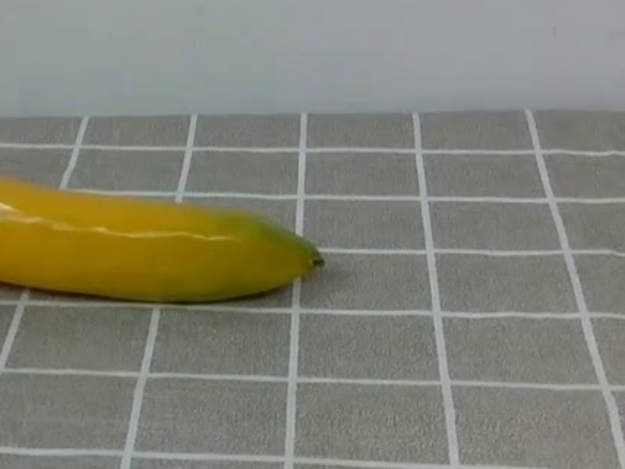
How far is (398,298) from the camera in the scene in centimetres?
46.3

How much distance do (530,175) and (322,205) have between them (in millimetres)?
88

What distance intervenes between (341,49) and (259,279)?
6.75 inches

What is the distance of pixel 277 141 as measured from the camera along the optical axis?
0.577 m

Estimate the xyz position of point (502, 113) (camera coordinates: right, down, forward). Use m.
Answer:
(0.083, -0.053, 0.602)

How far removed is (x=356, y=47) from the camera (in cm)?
59.2

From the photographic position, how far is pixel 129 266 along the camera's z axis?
0.447 metres

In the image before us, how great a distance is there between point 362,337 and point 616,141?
0.623 feet

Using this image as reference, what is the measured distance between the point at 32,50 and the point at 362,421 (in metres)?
0.272

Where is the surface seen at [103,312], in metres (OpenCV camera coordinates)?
(-0.072, 0.027, 0.452)

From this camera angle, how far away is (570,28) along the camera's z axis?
23.22 inches

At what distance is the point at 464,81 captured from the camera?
602mm

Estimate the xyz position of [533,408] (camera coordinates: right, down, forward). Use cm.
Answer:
(6.6, 5.2, 40.8)

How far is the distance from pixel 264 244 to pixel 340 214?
75 millimetres

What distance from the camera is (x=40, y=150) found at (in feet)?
1.860

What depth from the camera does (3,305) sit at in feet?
1.494

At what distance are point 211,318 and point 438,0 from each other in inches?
8.01

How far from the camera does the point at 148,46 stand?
0.588 m
